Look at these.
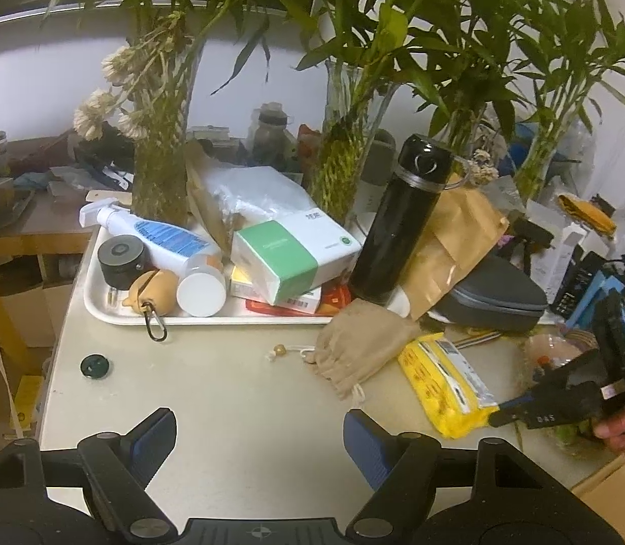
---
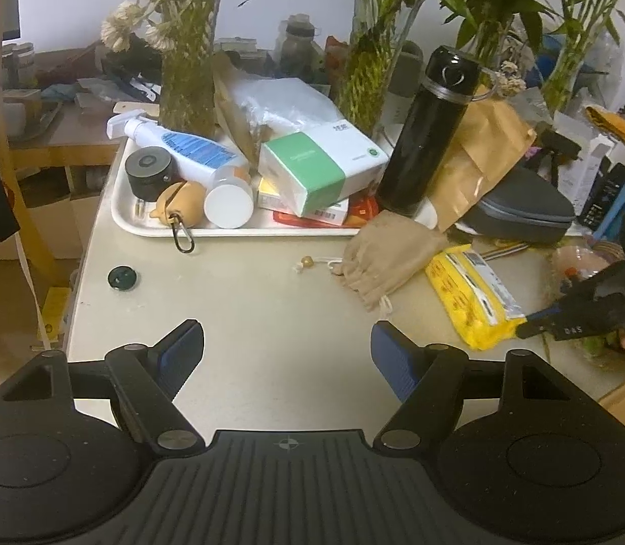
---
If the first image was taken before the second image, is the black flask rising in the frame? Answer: yes
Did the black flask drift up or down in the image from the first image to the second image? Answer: up
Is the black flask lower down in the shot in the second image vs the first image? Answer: no
